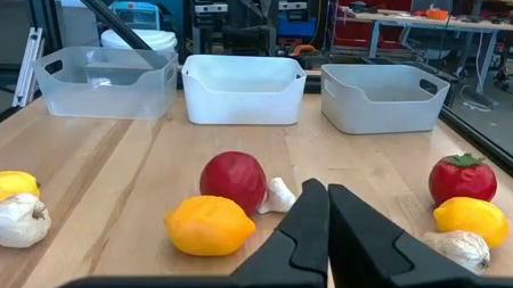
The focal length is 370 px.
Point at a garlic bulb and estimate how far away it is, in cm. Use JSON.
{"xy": [281, 200], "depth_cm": 38.2}
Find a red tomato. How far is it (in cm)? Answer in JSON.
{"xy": [463, 178], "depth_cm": 39.2}
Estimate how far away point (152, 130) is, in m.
0.549
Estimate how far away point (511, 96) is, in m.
3.855
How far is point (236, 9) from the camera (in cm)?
53.9
